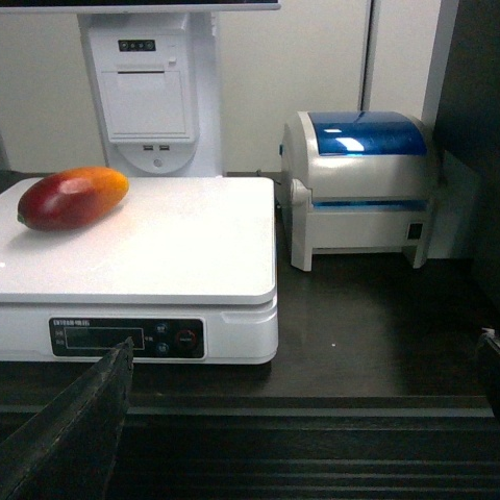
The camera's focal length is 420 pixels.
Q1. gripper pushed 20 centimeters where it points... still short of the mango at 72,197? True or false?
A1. True

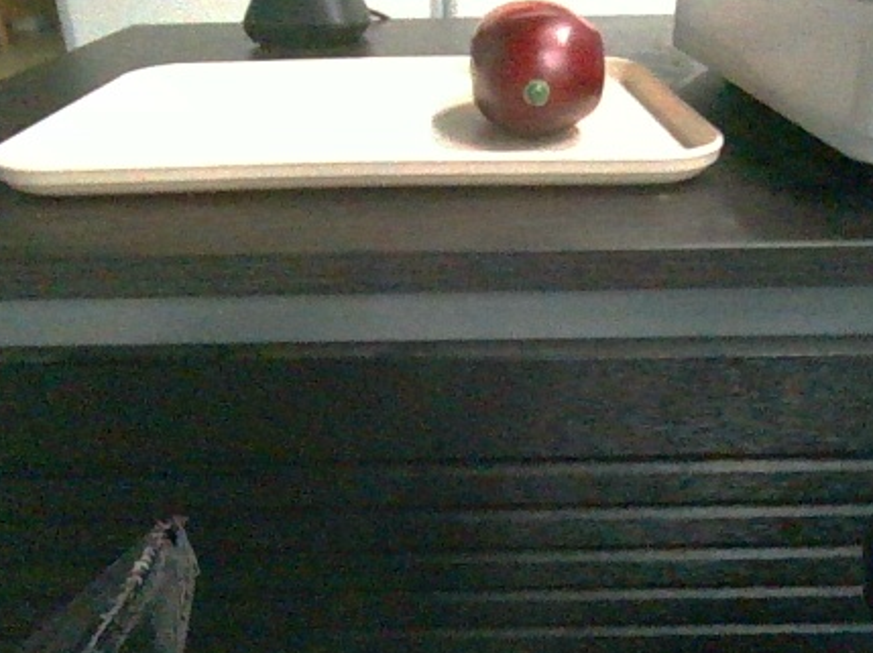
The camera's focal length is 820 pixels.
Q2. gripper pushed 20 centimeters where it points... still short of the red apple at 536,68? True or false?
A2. True

